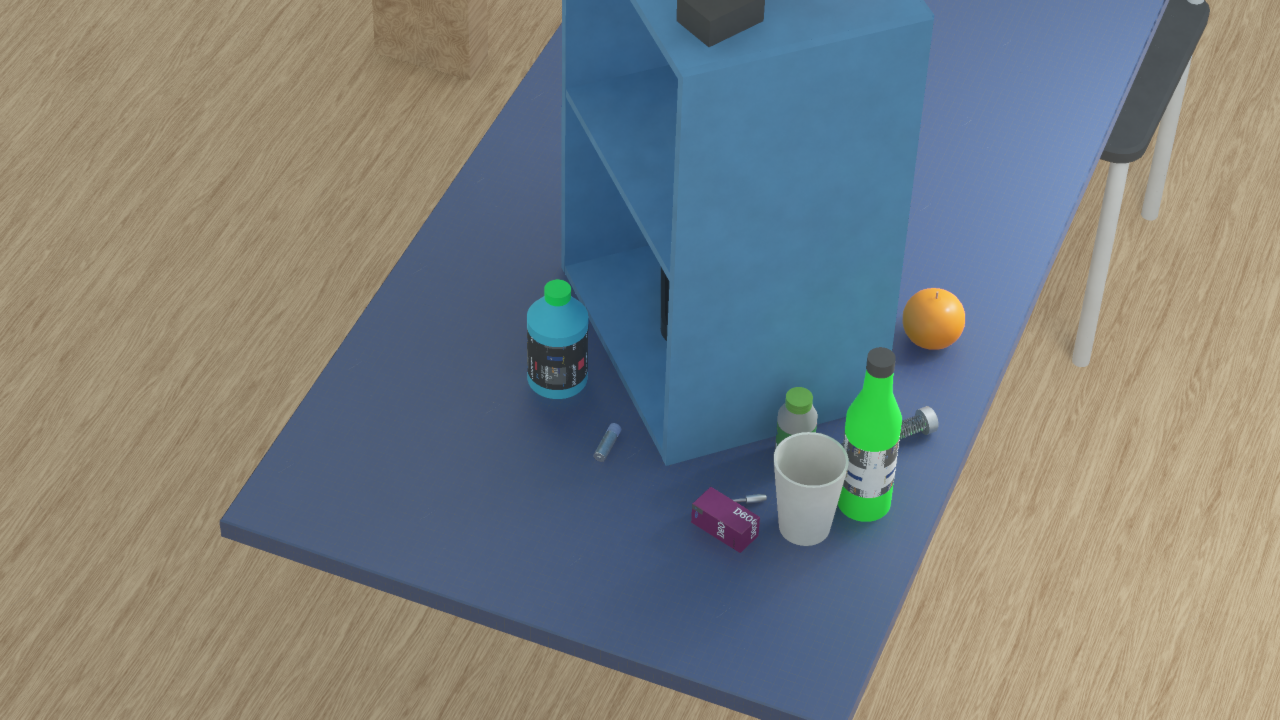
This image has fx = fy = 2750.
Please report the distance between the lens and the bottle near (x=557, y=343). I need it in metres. Around 3.11 meters.
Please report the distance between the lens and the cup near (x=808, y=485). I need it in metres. Around 2.94 meters.
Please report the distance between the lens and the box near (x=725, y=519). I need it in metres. Around 3.00 meters.
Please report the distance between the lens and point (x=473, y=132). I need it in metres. Around 4.74 meters.
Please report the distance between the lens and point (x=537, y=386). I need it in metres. Around 3.17 meters.
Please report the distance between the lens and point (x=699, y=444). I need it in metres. Around 3.10 meters.
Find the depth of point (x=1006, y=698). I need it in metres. Around 3.91 meters.
